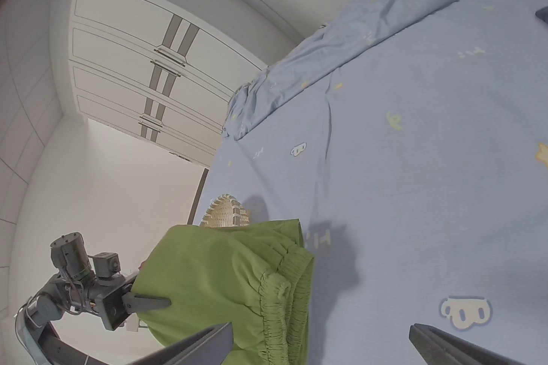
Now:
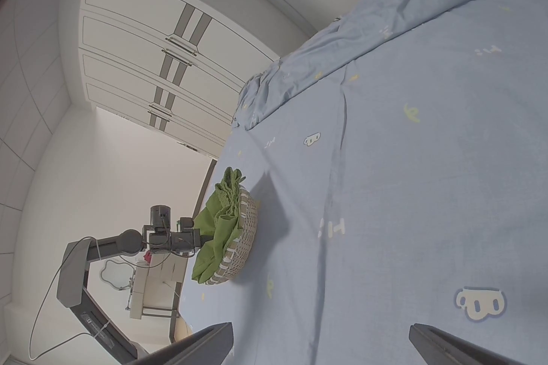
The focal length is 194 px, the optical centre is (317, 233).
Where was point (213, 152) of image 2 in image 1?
[205, 161]
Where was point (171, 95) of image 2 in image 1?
[161, 105]
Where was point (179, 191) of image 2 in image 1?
[171, 200]
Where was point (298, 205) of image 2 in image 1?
[286, 216]
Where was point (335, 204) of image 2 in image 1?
[321, 215]
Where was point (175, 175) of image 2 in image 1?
[168, 185]
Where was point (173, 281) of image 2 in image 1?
hidden
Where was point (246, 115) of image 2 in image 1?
[235, 125]
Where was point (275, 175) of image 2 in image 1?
[264, 186]
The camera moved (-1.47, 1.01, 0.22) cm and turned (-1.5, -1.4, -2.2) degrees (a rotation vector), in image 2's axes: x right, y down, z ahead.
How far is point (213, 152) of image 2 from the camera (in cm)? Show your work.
Match in image 1: (205, 161)
Lens distortion: too large to triangulate
Depth ≈ 201.3 cm
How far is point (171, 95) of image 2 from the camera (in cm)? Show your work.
Match in image 1: (161, 105)
Lens distortion: too large to triangulate
Depth ≈ 113.9 cm
